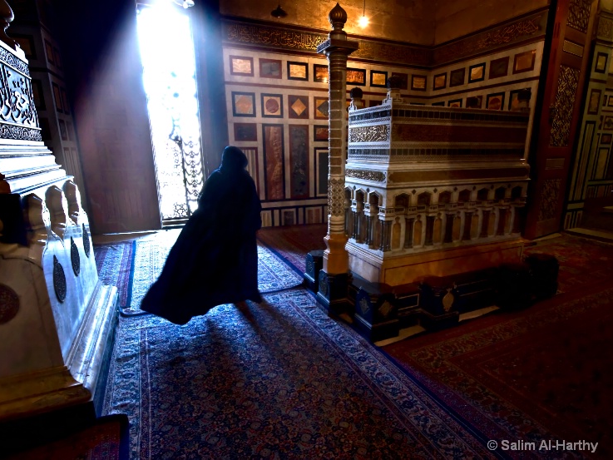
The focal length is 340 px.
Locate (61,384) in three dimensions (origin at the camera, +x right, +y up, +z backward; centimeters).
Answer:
(-125, -79, -170)

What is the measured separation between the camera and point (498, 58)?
590cm

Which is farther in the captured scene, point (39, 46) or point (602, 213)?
point (602, 213)

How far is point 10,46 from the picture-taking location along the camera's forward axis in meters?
1.99

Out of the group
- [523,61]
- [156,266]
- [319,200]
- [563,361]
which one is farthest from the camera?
[319,200]

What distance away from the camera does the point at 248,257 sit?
3.08 metres

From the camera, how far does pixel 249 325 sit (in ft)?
9.62

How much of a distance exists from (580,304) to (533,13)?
4.50m

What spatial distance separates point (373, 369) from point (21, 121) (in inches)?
108

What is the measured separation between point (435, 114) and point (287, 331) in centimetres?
234

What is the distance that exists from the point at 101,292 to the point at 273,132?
4.37 meters

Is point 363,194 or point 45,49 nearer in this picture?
point 363,194

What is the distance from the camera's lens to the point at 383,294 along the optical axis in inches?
106

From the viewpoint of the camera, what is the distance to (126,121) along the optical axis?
5660 millimetres

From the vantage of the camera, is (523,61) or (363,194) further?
(523,61)

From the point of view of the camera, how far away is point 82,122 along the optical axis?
17.8 feet

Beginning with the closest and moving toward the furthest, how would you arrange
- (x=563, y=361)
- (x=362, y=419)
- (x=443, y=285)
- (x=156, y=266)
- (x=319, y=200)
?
(x=362, y=419)
(x=563, y=361)
(x=443, y=285)
(x=156, y=266)
(x=319, y=200)

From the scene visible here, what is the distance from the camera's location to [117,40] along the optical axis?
17.5ft

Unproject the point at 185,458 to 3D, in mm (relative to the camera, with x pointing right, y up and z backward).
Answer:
(-601, -1132, -1656)

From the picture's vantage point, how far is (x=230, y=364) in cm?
239

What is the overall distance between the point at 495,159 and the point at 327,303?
2.31 meters

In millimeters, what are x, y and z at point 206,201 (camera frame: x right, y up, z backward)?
(-868, 246, -2912)

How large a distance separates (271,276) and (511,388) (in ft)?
8.66
